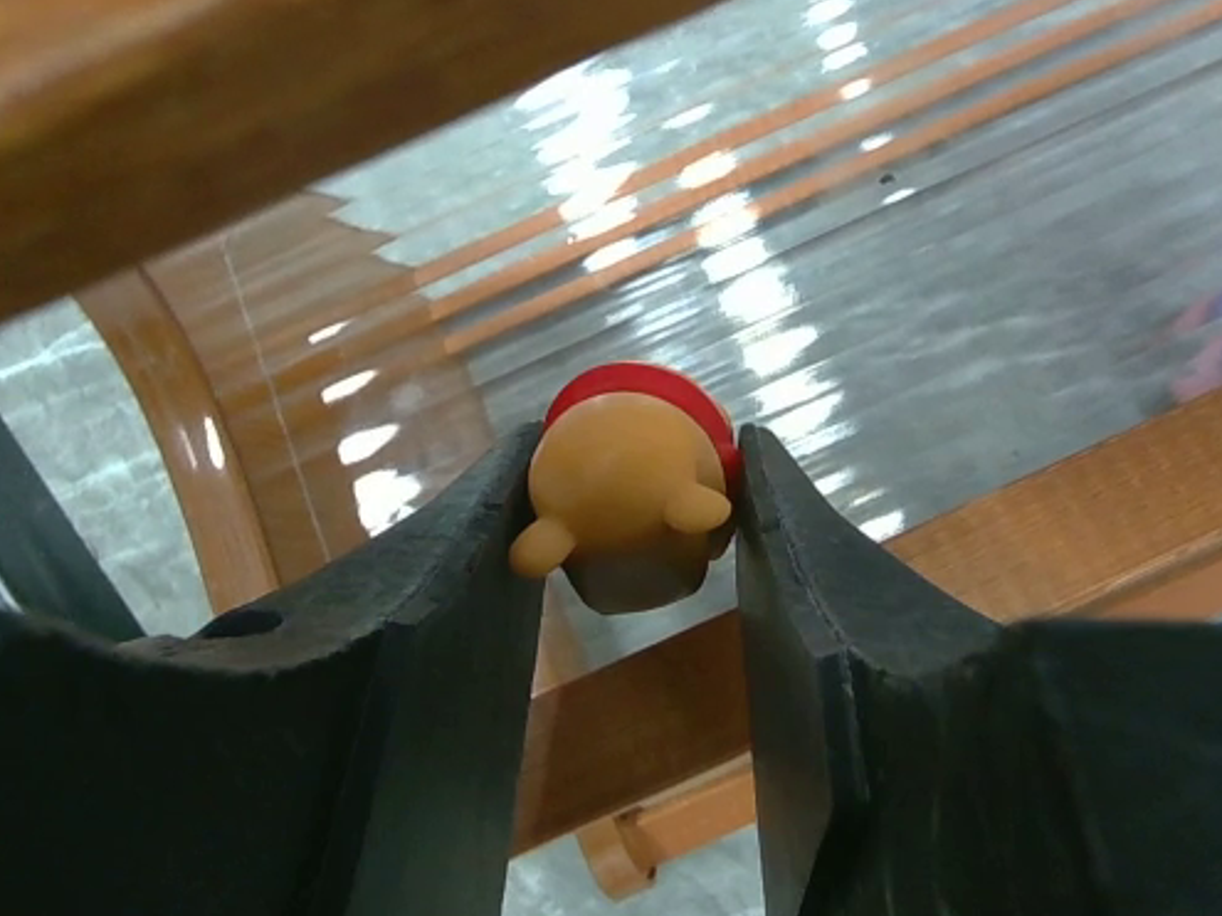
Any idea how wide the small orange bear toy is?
~0.024 meters.
